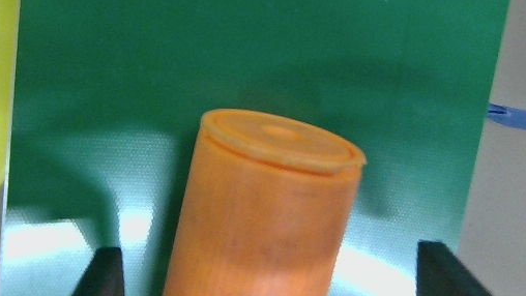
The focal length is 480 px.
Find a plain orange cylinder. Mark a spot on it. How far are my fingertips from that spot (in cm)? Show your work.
Where the fingertips would meet: pixel (267, 258), depth: about 16.0 cm
Plain orange cylinder: pixel (273, 180), depth: about 12.7 cm
Forward = object depth - fingertip depth = 12.7 - 16.0 = -3.3 cm
Right of the fingertips: about 0.0 cm
Down from the fingertips: about -3.3 cm
Total distance = sqrt(forward^2 + right^2 + down^2) = sqrt((-3.3)^2 + 0.0^2 + (-3.3)^2) = 4.7 cm
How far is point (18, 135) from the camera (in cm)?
14.1
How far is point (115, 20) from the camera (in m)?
0.140
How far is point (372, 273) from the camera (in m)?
0.164
